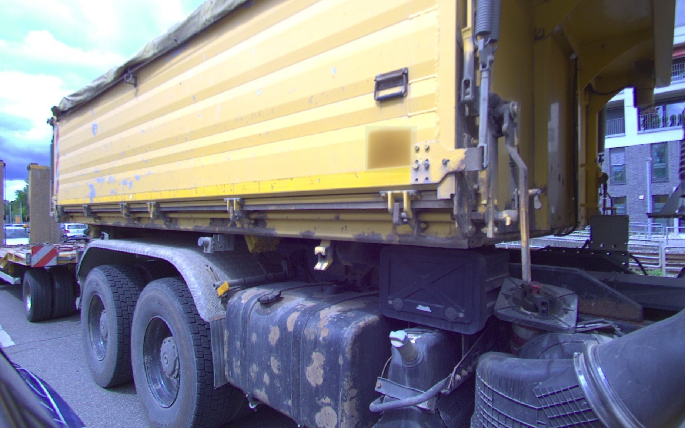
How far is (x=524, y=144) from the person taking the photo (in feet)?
4.10

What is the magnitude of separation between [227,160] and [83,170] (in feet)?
7.27

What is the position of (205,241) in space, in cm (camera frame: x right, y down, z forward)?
(-102, 20, 274)

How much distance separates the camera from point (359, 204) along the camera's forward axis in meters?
1.36

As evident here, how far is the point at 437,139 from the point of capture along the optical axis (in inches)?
48.3

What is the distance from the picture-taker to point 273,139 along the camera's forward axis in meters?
1.91

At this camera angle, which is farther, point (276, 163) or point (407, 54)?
point (276, 163)

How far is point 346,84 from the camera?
1424mm

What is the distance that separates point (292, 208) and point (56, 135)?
3910 millimetres

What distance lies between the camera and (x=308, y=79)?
4.67 ft

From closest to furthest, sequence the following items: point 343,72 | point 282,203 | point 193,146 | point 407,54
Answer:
point 407,54 < point 343,72 < point 282,203 < point 193,146

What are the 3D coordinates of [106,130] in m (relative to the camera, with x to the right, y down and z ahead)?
(-1.88, -0.65, 2.93)

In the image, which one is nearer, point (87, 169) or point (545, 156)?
point (545, 156)

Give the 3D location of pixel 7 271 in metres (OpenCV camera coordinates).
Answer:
(-6.87, 1.14, 7.55)

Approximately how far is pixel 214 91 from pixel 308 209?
634 millimetres

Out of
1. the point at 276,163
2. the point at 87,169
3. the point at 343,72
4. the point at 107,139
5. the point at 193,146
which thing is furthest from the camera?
the point at 87,169

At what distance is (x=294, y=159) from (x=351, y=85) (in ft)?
2.01

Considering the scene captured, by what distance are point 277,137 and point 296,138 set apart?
101 mm

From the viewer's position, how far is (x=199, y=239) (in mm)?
2901

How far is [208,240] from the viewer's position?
2.86m

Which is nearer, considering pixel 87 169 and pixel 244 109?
pixel 244 109

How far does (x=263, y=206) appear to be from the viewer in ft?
5.21

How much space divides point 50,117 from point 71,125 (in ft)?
2.52
